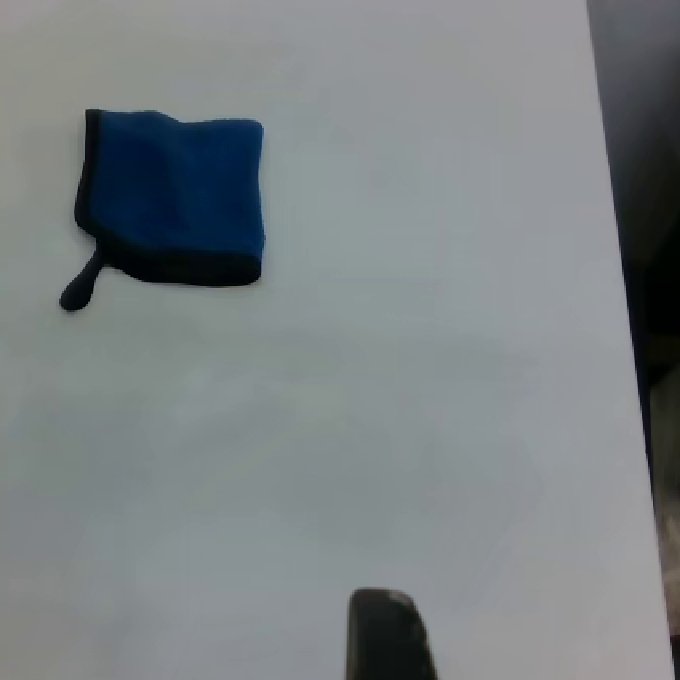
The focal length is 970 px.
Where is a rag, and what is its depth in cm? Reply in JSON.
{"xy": [175, 192], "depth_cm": 58.0}
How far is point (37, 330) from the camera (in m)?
0.551
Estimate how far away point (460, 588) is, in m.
0.481
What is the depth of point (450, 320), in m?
0.553
